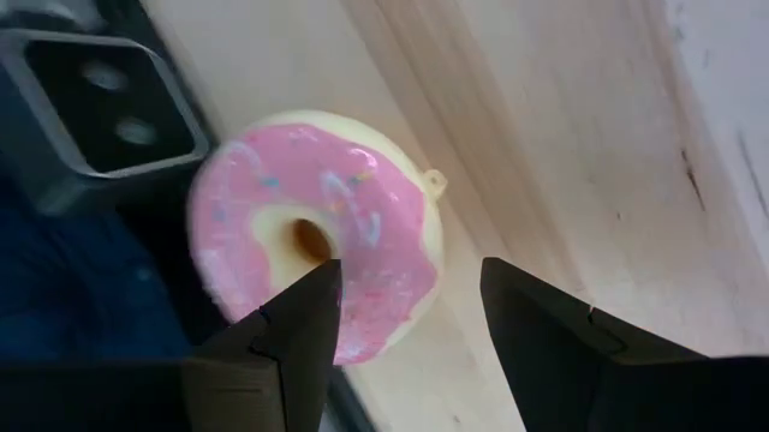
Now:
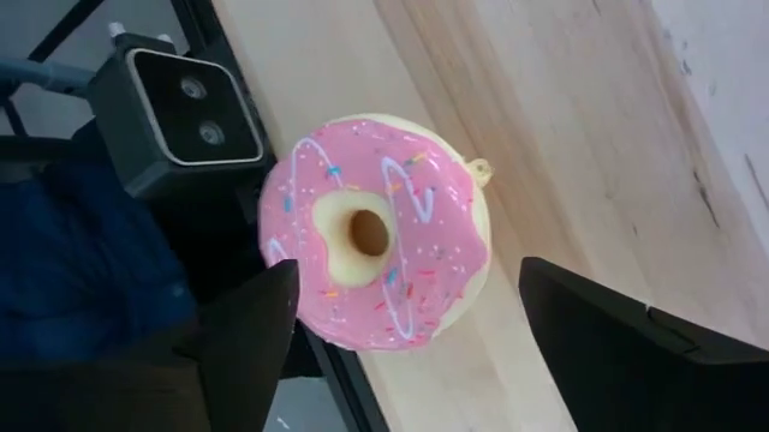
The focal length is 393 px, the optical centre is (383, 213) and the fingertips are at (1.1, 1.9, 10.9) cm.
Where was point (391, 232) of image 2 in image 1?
[336, 247]
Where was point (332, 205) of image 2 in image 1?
[270, 217]
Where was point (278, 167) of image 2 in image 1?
[210, 172]
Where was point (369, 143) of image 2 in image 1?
[309, 154]
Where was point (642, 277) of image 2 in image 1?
[623, 262]
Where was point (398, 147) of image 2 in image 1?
[341, 160]
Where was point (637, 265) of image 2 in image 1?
[619, 250]
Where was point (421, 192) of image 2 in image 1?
[366, 213]
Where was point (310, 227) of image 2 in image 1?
[247, 240]
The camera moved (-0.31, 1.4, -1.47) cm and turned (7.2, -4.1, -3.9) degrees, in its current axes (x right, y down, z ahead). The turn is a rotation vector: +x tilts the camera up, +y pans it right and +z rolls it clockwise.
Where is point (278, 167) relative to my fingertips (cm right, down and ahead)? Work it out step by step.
Same point in image 1: (210, 172)
Lens distortion: small
Without the rotation = (210, 172) rotated by (-7.2, 4.1, 3.9) degrees = (245, 212)
Parallax in y = 212 - 167 = 45 px
Pixels from centre = 212 - 213 = -1 px
Depth = (focal length × move down - pixels from centre × move ahead) / parallax = (393 × 1.4 - (-1) × (-1.47)) / 45 = (550.2 - 1.47) / 45 = 548.73 / 45 = 12.2 cm
Right of the camera = (x - centre x) × depth / focal length = (278 - 383) × 12.2 / 393 = -3.3 cm
Down from the camera = (y - centre y) × depth / focal length = (167 - 213) × 12.2 / 393 = -1.4 cm
Offset = (right, down, depth) - fingertips = (-3.3, -1.4, 12.2) - (1.1, 1.9, 10.9) = (-4.4, -3.3, 1.3) cm
Between the fingers? no
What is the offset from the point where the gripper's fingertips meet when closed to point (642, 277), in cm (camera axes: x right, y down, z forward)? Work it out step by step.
Same point in image 1: (623, 262)
Lens distortion: small
Without the rotation = (623, 262) rotated by (-7.2, 4.1, 3.9) degrees = (665, 336)
Parallax in y = 336 - 277 = 59 px
Pixels from centre = 336 - 213 = 123 px
Depth = (focal length × move down - pixels from centre × move ahead) / parallax = (393 × 1.4 - 123 × (-1.47)) / 59 = (550.2 - (-180.81)) / 59 = 731.01 / 59 = 12.4 cm
Right of the camera ≈ 8.3 cm
Down from the camera ≈ 2.1 cm
Offset = (right, down, depth) - fingertips = (8.3, 2.1, 12.4) - (1.1, 1.9, 10.9) = (7.2, 0.2, 1.5) cm
Between the fingers? no
